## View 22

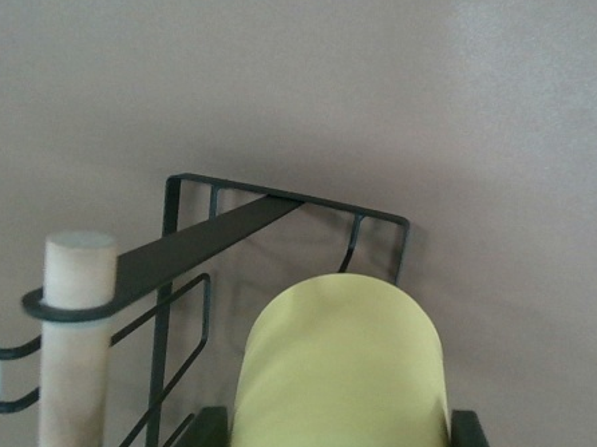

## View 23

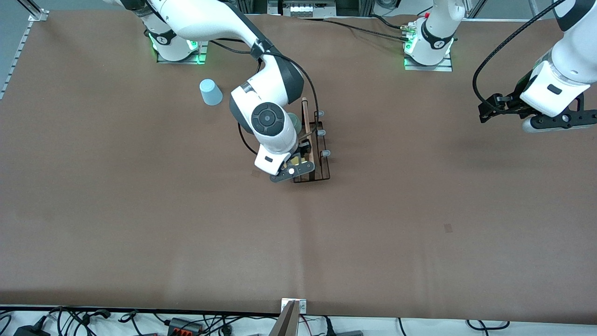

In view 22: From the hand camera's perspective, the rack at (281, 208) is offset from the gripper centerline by 67 mm up.
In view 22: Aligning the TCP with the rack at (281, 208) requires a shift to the left.
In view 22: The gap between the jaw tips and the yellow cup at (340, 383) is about 42 mm.
